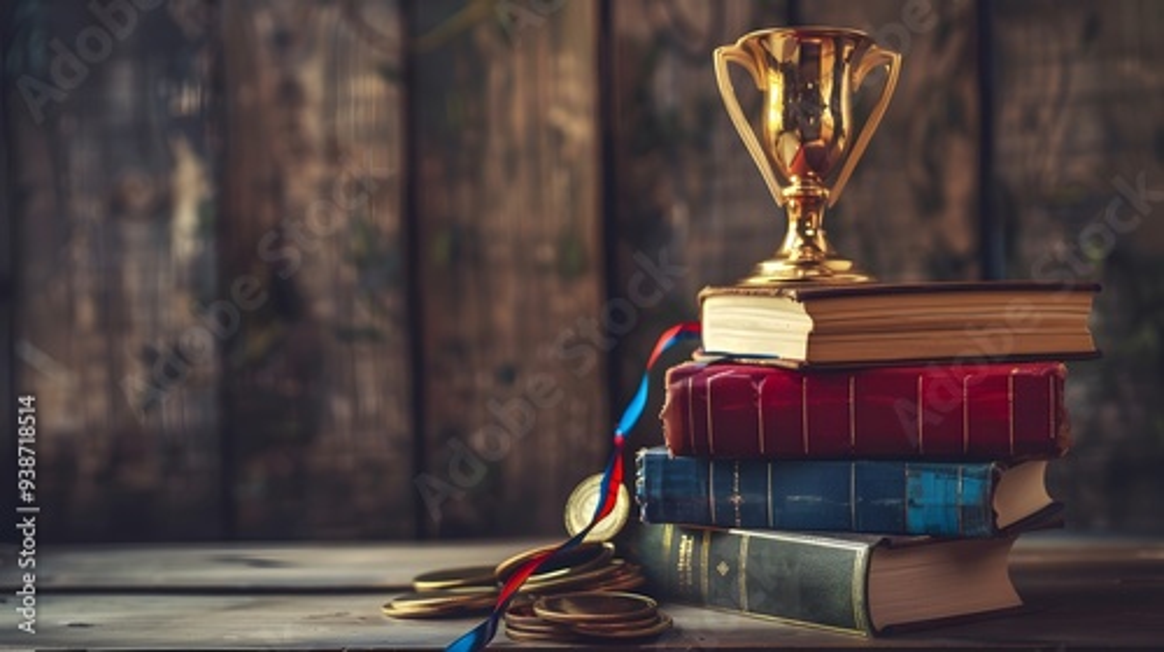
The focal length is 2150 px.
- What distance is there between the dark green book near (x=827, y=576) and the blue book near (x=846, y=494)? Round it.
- About 5 cm
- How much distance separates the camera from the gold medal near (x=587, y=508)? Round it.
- About 128 cm
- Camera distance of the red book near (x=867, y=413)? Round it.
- About 114 cm
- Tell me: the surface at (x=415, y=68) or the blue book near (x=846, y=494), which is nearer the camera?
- The blue book near (x=846, y=494)
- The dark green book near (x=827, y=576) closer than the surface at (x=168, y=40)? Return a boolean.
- True
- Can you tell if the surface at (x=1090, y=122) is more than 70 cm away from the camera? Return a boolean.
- True
